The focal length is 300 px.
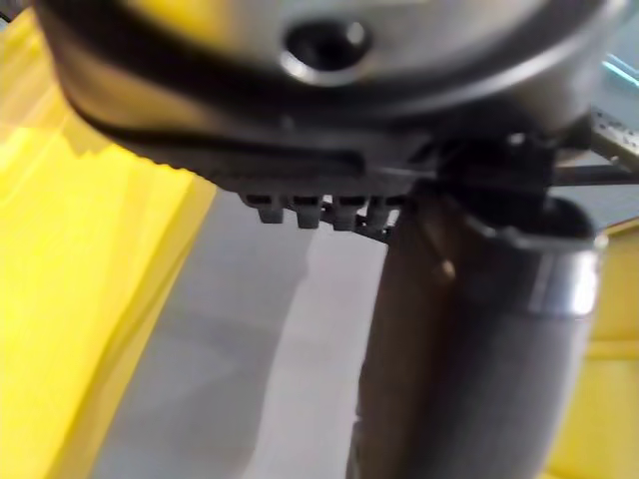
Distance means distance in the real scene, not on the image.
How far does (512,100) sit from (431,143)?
13 mm

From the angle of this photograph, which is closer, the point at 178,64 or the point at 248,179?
the point at 178,64

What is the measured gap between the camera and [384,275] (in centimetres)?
7.1

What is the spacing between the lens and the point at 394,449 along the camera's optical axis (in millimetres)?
60

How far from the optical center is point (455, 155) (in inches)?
2.11

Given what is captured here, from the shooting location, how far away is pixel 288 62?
4.4cm

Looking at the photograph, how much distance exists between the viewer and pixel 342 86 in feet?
0.148

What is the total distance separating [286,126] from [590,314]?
56 mm

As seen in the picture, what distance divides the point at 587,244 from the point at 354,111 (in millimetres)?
40

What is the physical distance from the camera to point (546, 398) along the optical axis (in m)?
0.048

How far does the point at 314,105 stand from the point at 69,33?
0.121ft

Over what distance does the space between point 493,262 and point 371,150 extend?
0.090 ft

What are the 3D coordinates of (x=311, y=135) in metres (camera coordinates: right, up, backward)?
(-0.004, 0.020, -0.050)

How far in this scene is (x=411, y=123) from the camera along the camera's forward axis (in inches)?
1.89

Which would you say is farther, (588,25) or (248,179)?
(248,179)

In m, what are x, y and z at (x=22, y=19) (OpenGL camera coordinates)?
(-0.160, 0.122, -0.144)

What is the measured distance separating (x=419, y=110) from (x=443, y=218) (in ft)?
0.058

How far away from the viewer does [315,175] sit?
62 millimetres

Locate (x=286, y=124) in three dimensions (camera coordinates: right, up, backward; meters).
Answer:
(-0.008, 0.021, -0.048)

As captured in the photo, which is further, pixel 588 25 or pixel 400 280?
pixel 400 280

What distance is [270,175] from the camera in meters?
0.062
